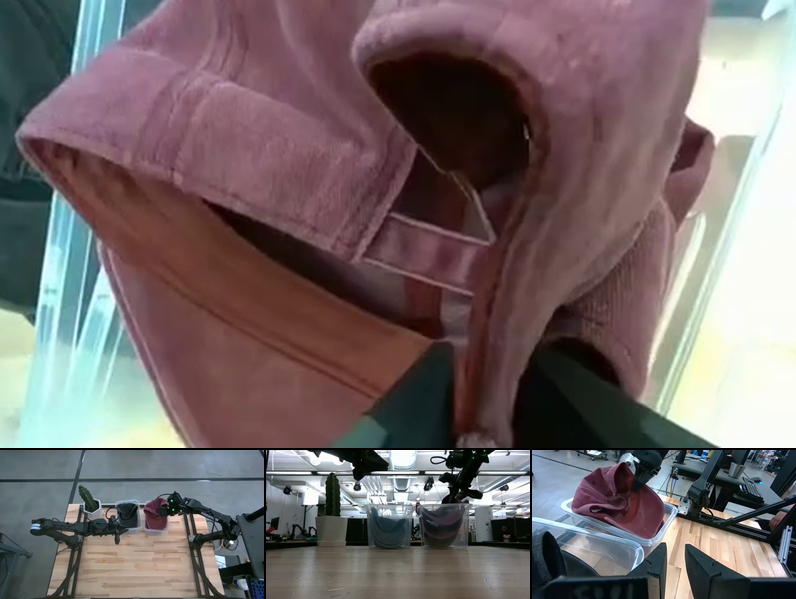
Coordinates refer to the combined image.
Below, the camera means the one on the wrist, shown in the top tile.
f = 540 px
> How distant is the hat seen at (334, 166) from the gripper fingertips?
6.3 centimeters.
